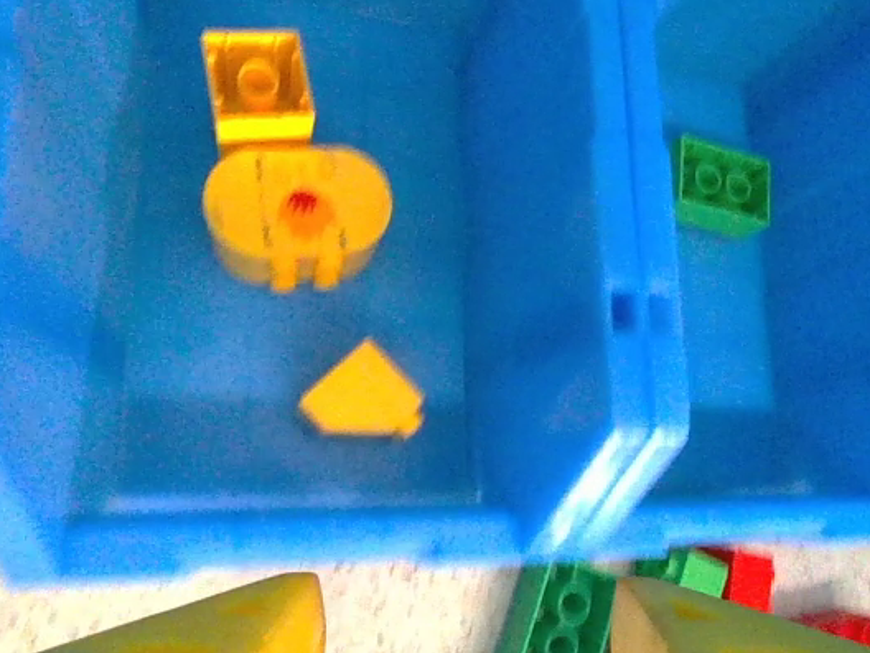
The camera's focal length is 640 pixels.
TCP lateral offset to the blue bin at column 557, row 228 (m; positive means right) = 0.025
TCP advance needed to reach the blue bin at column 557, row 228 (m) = 0.116
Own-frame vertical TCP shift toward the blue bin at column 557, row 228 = up
